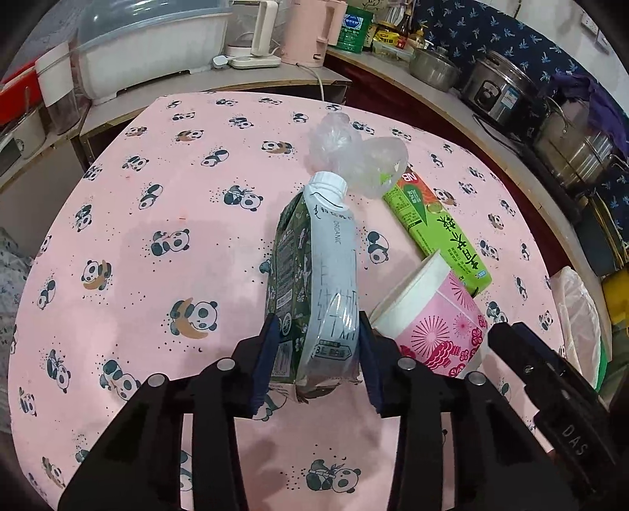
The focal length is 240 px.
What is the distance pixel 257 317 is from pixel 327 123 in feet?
0.626

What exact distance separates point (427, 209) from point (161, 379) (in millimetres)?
245

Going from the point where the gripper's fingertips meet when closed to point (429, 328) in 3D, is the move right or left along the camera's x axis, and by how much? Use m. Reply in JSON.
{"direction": "right", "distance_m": 0.070}

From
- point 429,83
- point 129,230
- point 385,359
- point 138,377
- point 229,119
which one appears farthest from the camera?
point 429,83

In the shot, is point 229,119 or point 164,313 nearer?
point 164,313

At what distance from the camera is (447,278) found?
14.5 cm

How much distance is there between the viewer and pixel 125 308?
0.438ft

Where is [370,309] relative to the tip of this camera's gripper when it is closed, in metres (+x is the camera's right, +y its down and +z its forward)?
(0.041, 0.005, 0.043)

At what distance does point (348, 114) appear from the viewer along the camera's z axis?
34.4 cm

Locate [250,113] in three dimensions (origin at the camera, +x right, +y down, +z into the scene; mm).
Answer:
(-94, -204, 297)

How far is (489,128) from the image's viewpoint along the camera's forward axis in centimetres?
51.8

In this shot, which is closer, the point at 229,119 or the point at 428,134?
the point at 229,119

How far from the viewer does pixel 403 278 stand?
0.639ft

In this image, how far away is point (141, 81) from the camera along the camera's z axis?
13.69 inches

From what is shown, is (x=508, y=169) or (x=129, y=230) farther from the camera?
(x=508, y=169)

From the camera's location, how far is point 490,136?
1.525ft

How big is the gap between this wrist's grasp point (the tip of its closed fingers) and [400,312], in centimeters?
5.1

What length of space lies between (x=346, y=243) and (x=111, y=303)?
0.575ft

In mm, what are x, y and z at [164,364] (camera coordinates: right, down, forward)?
(-98, 71, 123)

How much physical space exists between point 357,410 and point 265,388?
0.285 feet

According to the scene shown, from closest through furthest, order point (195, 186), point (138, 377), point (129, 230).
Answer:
point (138, 377), point (129, 230), point (195, 186)

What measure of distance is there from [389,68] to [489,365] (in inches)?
32.68

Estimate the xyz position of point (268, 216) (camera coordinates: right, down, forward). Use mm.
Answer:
(-39, -33, 200)

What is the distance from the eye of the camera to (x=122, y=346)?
0.391 ft

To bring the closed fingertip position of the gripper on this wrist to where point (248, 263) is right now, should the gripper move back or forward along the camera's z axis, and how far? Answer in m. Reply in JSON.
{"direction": "forward", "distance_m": 0.043}

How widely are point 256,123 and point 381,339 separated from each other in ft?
0.995

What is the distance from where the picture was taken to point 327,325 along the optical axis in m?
0.101
